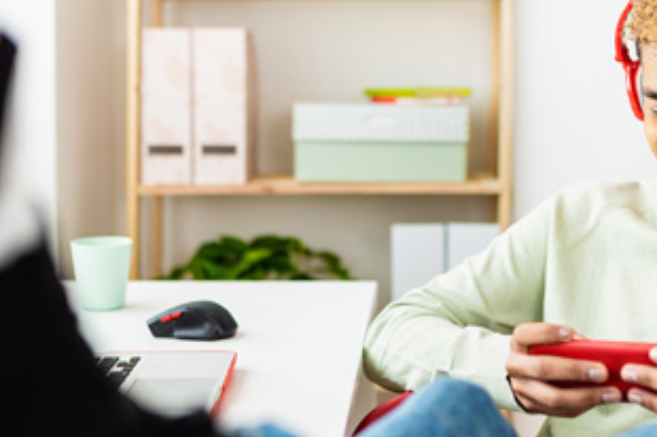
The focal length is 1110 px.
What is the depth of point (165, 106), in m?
2.506
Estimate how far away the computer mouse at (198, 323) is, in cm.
127.0
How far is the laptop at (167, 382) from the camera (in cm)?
108.6
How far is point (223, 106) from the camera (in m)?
2.506
